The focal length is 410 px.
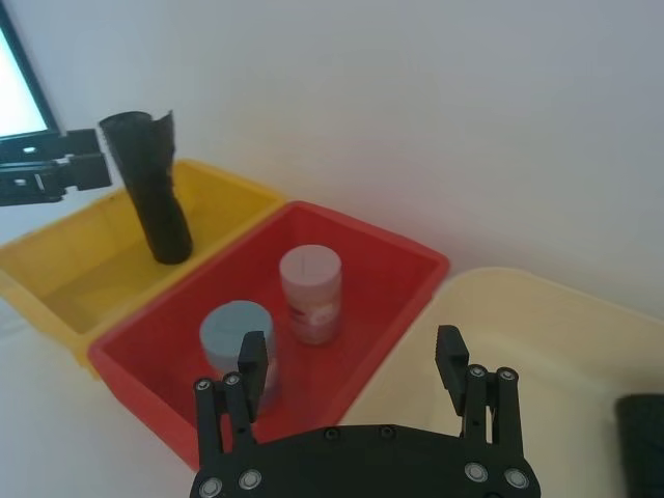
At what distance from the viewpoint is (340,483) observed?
0.323 feet

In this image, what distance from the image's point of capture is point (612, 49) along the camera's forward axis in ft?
0.751

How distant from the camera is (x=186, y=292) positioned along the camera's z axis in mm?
333

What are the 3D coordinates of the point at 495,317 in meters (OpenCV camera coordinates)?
(0.129, 0.053, 0.314)

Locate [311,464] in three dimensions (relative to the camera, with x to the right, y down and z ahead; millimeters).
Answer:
(-4, 55, 104)

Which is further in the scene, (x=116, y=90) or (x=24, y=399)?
(x=116, y=90)

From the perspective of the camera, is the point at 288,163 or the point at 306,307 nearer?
the point at 306,307

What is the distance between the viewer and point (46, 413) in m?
0.317

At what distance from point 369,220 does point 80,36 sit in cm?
47.5

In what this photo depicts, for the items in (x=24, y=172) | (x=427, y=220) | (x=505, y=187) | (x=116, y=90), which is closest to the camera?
(x=24, y=172)

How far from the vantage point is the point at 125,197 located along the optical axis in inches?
17.61

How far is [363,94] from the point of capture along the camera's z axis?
1.126ft

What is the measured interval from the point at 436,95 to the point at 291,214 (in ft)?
0.561

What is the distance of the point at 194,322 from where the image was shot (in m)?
0.348

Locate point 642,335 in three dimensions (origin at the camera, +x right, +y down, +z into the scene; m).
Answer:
(0.198, 0.054, 0.254)

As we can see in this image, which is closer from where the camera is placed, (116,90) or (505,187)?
(505,187)

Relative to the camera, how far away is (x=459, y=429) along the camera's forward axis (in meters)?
0.284

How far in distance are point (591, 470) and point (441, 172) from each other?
0.232 m

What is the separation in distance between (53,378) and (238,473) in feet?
1.047

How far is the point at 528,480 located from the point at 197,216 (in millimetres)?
461

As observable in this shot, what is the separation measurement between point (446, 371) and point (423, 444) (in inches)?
2.07

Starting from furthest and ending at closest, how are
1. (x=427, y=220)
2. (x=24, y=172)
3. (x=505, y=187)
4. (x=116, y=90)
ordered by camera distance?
(x=116, y=90), (x=427, y=220), (x=505, y=187), (x=24, y=172)

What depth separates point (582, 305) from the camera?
268mm
